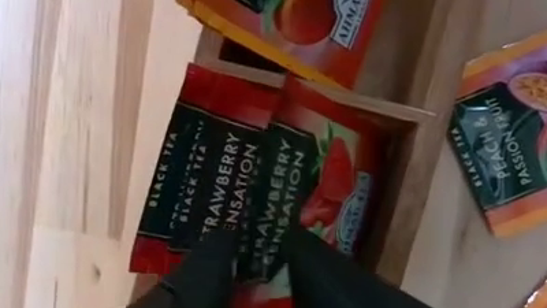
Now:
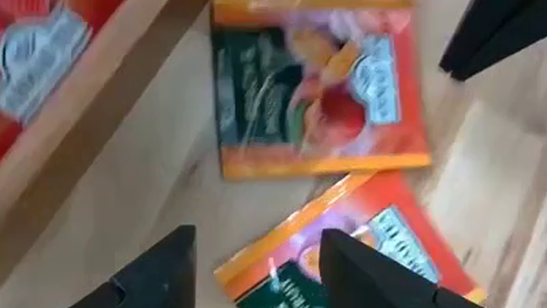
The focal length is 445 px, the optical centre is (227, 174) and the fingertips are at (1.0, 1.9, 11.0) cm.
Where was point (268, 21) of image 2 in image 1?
[488, 83]
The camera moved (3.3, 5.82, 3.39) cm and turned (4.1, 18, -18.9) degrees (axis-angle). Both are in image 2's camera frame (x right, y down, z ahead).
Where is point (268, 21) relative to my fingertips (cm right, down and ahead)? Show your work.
In image 1: (488, 83)
Lens distortion: small
Corrected for the turn = (488, 83) rotated by (-4.1, -18, 18.9) degrees = (334, 181)
Parallax in y = 181 - 21 = 160 px
Pixels from centre = 181 - 174 = 7 px
Depth = (focal length · move down - pixels from centre · move ahead) / parallax = (445 · 5.82 - 7 · 3.39) / 160 = (2589.9 - 23.73) / 160 = 2566.17 / 160 = 16.0 cm
Right of the camera = (x - centre x) · depth / focal length = (268 - 227) · 16.0 / 445 = 1.5 cm
Down from the camera = (y - centre y) · depth / focal length = (21 - 174) · 16.0 / 445 = -5.5 cm
From the fingertips = (right, down, depth) - fingertips = (1.5, -5.5, 16.0) - (1.0, 1.9, 11.0) = (0.5, -7.4, 5.0) cm
Between the fingers? no
